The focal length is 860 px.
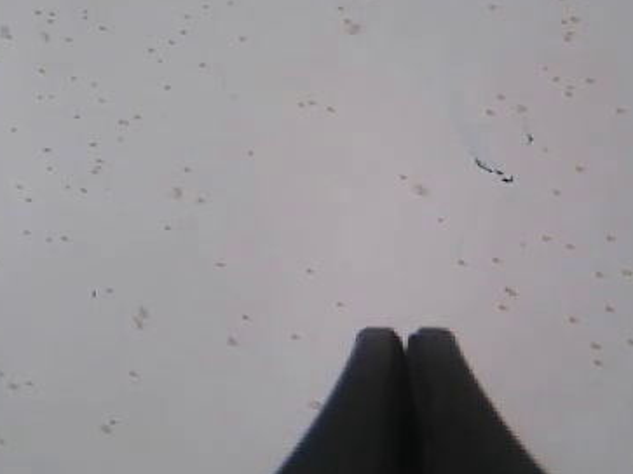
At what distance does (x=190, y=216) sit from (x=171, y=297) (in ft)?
0.104

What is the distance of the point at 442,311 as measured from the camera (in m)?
0.297

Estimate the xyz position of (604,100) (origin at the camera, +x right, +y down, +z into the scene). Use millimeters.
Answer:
(96, -45, 276)

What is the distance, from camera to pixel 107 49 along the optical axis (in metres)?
0.353

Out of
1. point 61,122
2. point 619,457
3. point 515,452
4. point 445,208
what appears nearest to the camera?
point 515,452

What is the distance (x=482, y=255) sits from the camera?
0.292m

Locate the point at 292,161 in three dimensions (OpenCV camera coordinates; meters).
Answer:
(-0.009, -0.028, 0.321)

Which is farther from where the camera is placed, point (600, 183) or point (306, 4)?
point (306, 4)

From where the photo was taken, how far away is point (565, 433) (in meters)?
0.281

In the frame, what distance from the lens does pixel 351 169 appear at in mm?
311

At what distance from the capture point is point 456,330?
295 millimetres

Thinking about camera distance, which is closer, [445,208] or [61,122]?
[445,208]

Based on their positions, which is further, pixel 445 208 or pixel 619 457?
pixel 445 208

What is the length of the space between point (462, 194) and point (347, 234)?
4.5cm

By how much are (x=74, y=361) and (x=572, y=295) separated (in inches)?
7.75

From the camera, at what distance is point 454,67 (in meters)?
0.296

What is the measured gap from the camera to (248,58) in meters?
0.329

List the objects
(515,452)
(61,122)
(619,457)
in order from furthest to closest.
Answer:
(61,122) > (619,457) > (515,452)

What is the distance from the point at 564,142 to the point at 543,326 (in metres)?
0.062

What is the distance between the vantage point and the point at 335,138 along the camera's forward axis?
314 mm

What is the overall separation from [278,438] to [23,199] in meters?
0.146

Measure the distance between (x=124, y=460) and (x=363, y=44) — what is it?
183mm

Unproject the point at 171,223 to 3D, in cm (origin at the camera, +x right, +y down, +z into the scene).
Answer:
(-5.6, -0.5, 34.0)
